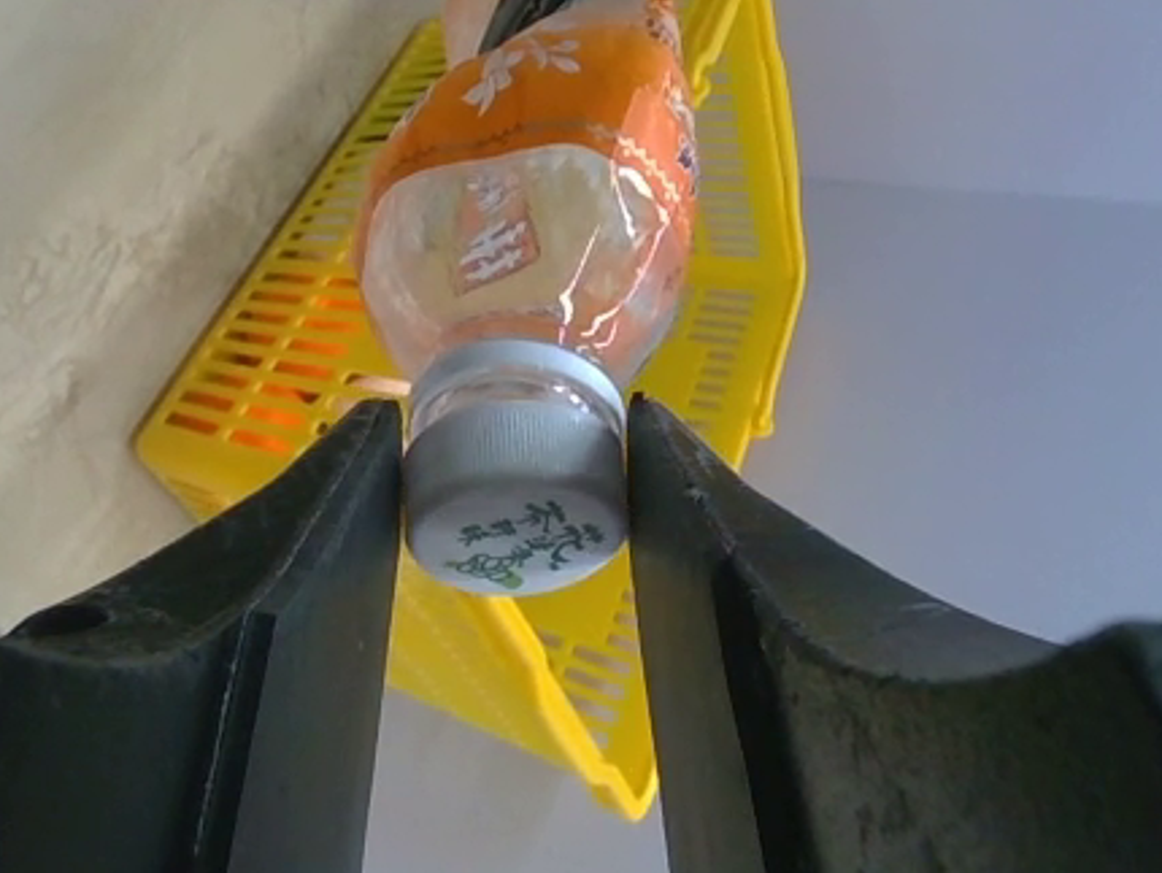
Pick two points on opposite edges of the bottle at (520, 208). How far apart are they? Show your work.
Actual size ≈ 5.3 cm
Opposite edges: (370, 174), (689, 247)
Size in the image = √((689 - 370)² + (247 - 174)²) = 327 px
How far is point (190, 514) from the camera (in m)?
0.60
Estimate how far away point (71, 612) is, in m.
0.08
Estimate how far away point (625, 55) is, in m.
0.17
